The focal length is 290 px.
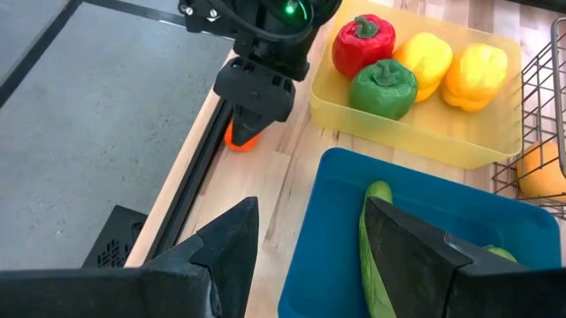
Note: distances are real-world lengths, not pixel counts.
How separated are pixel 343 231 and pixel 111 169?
124.3cm

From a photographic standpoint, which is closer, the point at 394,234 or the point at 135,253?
the point at 394,234

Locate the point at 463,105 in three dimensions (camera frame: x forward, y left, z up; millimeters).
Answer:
(395, -248, 79)

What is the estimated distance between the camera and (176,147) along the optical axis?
51.40 inches

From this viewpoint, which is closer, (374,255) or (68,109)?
(374,255)

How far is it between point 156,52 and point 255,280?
1.57 m

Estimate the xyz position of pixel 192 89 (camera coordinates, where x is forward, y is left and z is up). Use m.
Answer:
(1.441, 0.471, 0.365)

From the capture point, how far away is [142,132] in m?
1.34

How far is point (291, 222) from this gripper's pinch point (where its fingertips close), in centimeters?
24.6

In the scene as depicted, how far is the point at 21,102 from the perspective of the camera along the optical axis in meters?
1.39

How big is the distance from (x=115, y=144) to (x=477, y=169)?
1.40m

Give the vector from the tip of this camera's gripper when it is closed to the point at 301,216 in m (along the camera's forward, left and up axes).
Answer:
(0.243, -0.009, -0.049)

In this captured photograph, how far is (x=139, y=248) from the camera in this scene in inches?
12.90

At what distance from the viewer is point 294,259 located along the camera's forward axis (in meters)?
0.28

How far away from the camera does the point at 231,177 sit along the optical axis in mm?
368

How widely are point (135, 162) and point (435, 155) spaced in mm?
1248

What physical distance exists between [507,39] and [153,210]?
535 mm

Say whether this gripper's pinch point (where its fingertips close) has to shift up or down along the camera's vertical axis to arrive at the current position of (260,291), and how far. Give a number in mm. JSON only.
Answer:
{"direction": "down", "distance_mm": 126}

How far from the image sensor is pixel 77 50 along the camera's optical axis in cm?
153.2

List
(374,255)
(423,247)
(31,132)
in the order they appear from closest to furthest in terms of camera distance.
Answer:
(423,247)
(374,255)
(31,132)

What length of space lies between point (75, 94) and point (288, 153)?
1.51 metres

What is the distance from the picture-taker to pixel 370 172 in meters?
0.35

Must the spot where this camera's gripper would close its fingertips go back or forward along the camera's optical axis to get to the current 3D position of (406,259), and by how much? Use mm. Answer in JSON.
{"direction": "back", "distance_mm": 33}

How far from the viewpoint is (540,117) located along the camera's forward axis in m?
0.39

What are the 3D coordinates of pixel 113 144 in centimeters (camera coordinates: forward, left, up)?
(131.2, 79.4, 8.1)

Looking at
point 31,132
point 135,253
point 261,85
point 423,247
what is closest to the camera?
point 423,247

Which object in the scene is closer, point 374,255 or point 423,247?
point 423,247
